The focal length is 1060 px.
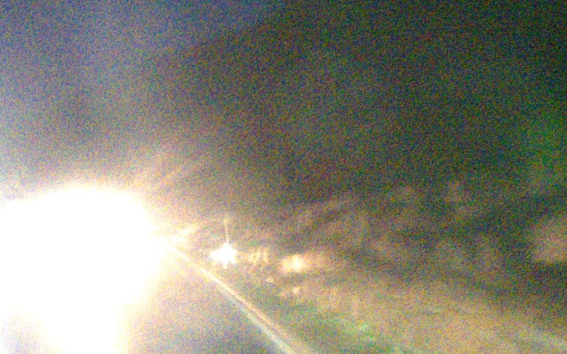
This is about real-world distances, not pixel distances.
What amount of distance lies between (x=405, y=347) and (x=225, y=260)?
25400 millimetres

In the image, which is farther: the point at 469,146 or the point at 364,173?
the point at 364,173

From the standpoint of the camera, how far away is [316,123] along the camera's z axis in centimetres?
5064

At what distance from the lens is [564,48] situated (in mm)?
20969

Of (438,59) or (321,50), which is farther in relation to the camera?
(321,50)

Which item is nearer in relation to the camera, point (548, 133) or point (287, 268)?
point (548, 133)

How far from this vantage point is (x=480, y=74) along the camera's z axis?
24752 mm

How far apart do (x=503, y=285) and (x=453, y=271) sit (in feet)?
5.14

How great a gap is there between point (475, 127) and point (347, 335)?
36.6 ft

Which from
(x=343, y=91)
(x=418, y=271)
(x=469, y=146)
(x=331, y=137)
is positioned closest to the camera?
(x=418, y=271)

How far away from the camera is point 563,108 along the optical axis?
21.7 metres

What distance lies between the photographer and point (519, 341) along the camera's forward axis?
9.33 metres

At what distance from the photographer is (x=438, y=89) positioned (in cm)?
2848

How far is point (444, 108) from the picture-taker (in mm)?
28630

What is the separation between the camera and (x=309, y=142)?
5286 centimetres

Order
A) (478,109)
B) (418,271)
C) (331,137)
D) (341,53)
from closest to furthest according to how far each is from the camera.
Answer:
(418,271) < (478,109) < (331,137) < (341,53)

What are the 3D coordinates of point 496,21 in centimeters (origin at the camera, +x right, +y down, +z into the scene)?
(475, -331, 2440)

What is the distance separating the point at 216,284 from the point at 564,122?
13.0 meters

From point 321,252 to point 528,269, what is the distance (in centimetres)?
1102

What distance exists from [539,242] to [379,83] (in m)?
27.1

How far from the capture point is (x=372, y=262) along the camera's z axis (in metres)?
15.4

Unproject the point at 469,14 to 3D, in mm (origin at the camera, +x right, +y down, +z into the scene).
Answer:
(4624, -3877, 27217)

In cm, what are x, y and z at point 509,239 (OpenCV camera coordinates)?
(203, 55, 973)
